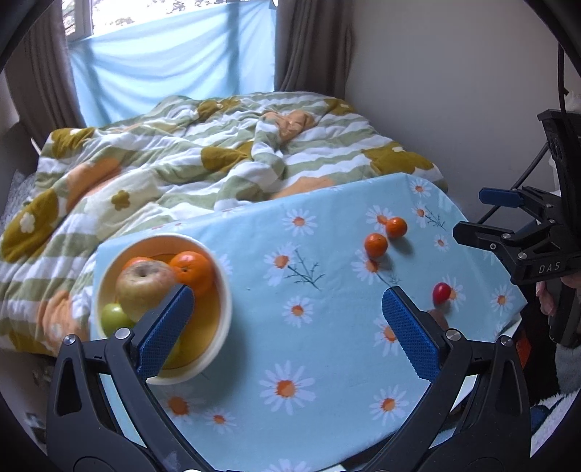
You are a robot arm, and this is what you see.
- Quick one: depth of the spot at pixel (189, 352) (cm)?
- 21.3 cm.
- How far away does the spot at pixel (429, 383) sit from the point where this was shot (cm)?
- 19.7 cm.
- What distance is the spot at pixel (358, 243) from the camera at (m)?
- 0.338 m.
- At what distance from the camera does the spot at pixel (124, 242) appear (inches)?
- 12.2 in.
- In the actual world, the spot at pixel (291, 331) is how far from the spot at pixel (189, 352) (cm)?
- 12.7 cm.
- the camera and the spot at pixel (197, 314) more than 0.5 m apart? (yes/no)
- No.
